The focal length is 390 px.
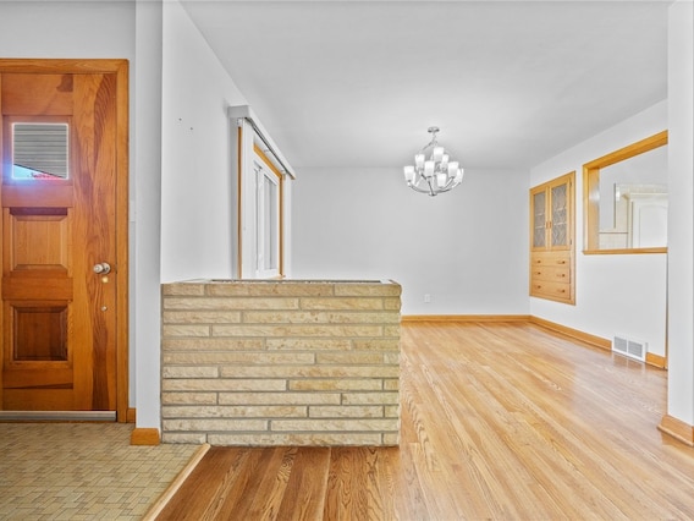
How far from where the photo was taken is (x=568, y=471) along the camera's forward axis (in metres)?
1.82

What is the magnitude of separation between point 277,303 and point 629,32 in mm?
2817

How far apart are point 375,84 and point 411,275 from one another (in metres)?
3.71

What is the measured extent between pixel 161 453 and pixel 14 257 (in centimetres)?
155

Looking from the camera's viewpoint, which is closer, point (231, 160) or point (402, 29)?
point (402, 29)

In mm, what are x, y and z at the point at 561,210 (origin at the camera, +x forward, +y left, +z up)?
(5468, -3040, 700)

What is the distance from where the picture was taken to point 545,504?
1.57 metres

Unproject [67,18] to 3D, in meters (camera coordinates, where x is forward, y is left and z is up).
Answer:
(2.43, 1.68, 1.46)

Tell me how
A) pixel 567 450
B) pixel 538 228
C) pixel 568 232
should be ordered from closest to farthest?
pixel 567 450 < pixel 568 232 < pixel 538 228

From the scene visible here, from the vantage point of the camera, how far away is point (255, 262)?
388 cm

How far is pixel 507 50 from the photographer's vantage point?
8.91 feet

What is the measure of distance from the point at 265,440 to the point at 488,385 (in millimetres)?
1814

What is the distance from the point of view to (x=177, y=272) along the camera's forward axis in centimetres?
231

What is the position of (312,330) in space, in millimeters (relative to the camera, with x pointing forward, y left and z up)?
(2130, 186, -380)

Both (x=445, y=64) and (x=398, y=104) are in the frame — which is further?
(x=398, y=104)

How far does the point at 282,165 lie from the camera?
16.3 ft

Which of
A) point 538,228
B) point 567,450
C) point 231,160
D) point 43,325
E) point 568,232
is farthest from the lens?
point 538,228

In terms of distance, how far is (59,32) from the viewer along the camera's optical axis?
2440 millimetres

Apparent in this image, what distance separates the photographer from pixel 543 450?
2.01m

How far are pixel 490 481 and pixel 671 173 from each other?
2.06m

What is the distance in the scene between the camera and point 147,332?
2.13 metres

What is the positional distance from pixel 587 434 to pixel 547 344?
264 cm

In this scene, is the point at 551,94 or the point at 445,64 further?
the point at 551,94
